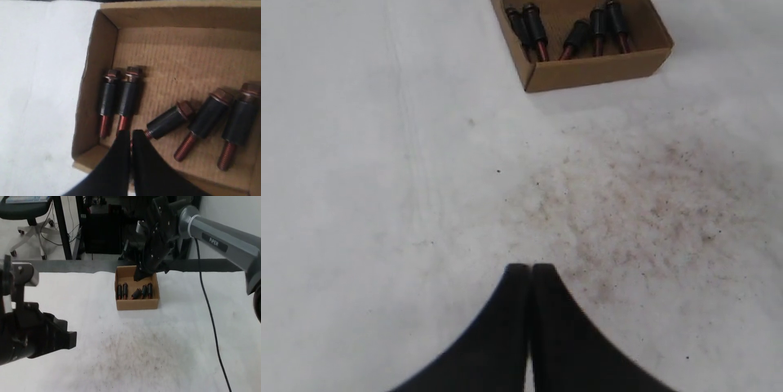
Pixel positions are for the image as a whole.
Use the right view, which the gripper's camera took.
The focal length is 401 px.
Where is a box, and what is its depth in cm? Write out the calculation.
Pixel: (595, 72)
Opposite edges: (507, 46), (672, 46)
Span in the image = 672 - 507 = 165 px
Actual span ≈ 17.0 cm
Distance from the camera = focal length × actual span / span in the image = 401 × 17.0 / 165 = 41.3 cm
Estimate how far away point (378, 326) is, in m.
0.283
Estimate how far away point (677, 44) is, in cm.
47.7
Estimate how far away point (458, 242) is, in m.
0.320
